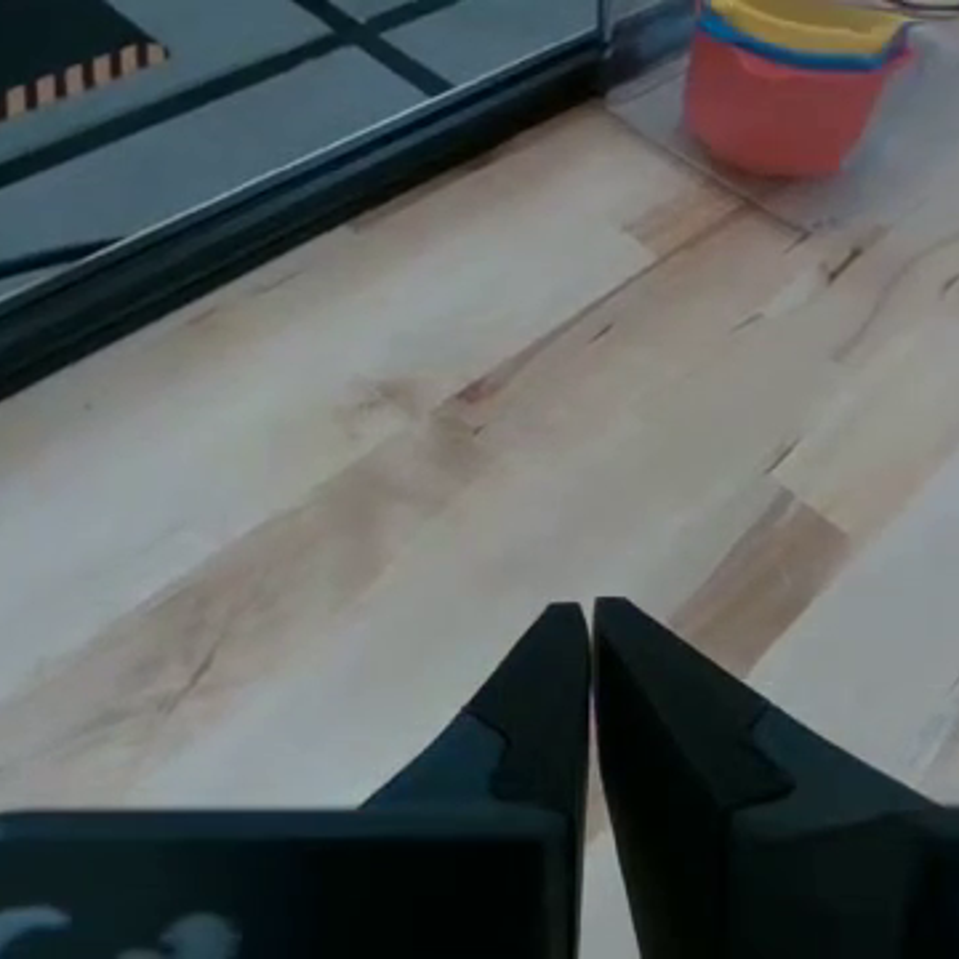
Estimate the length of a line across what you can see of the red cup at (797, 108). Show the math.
Physical size ≈ 7.6 cm
Edges: (684, 100), (870, 114)
Size in pixels = sqrt((870 - 684)^2 + (114 - 100)^2) = 187 px
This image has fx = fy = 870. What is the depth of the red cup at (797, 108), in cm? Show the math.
Depth = focal length * physical size / size in pixels = 870 * 7.6 / 187 = 35.4 cm
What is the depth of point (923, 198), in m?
0.381
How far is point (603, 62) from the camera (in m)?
0.401
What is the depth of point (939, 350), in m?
0.326
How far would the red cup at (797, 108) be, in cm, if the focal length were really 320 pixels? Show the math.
Depth = focal length * physical size / size in pixels = 320 * 7.6 / 187 = 13.0 cm
